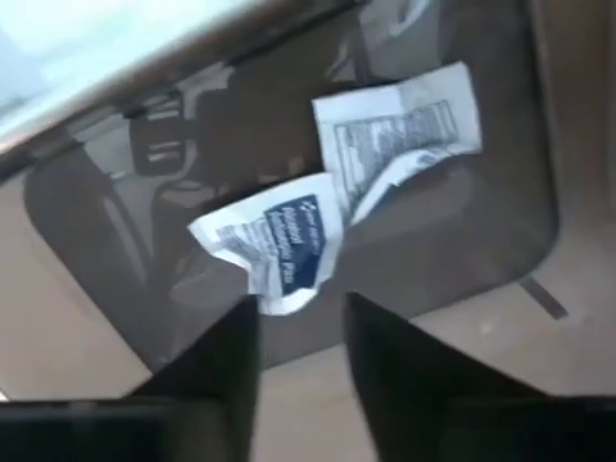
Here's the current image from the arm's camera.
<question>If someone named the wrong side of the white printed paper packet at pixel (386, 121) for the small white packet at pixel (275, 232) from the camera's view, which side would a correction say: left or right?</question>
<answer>left</answer>
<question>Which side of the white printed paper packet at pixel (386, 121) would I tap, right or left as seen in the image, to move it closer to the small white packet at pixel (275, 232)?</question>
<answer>right</answer>
